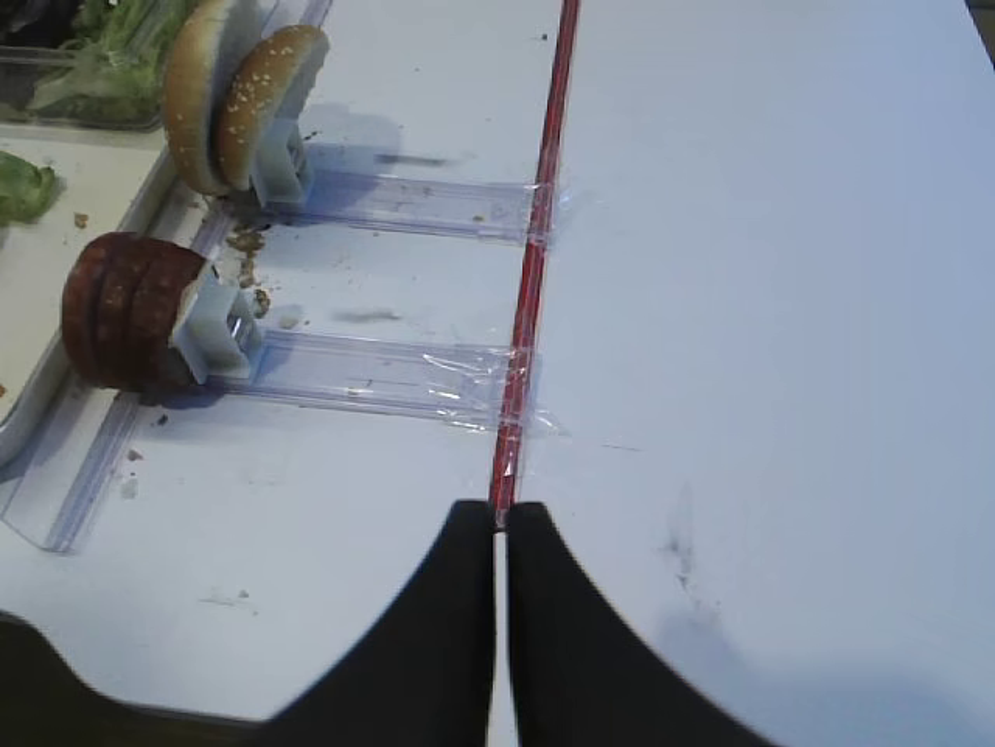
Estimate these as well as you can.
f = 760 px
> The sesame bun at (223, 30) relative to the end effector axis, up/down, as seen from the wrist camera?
8.1 centimetres up
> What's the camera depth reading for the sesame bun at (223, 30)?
approximately 32.2 centimetres
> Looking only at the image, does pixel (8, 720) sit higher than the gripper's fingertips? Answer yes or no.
no
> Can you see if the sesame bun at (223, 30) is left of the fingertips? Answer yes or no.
yes
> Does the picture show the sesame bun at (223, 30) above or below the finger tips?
above
